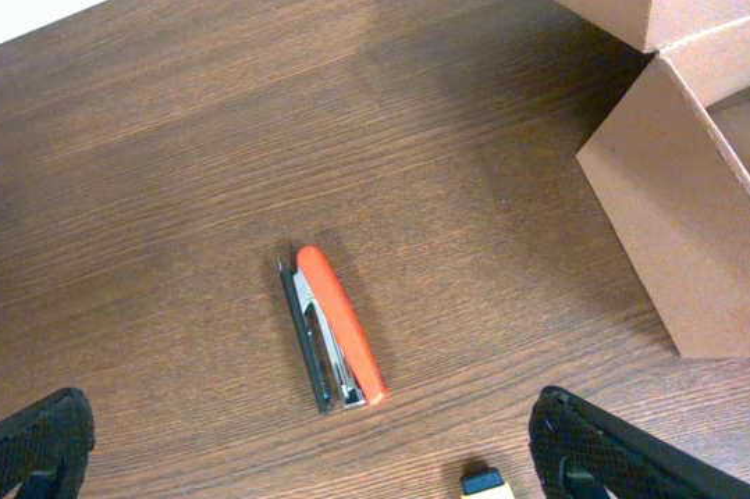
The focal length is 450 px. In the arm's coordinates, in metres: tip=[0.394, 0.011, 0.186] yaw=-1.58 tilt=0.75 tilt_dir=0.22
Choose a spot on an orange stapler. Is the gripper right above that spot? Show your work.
Orange stapler: at (312, 289)
Spot straight below the gripper: (376, 389)
Gap right in the picture ≈ -0.038 m
Gap up in the picture ≈ 0.058 m
Picture right, in the arm's axes = (cos(yaw), sin(yaw)) = (cos(-1.58), sin(-1.58)) = (-0.009, -1.000)
Picture up, in the arm's axes = (-sin(yaw), cos(yaw)) = (1.000, -0.009)
Move = gap right · picture right + gap up · picture up = -0.038 · (-0.009, -1.000) + 0.058 · (1.000, -0.009) = (0.058, 0.037) m
Target = tip + move = (0.394, 0.011) + (0.058, 0.037) = (0.452, 0.048) m
Length of the move = √(0.058² + 0.037²) = 0.069 m
Lined up (within 0.02 m)? 0.069 ≥ 0.02, so no
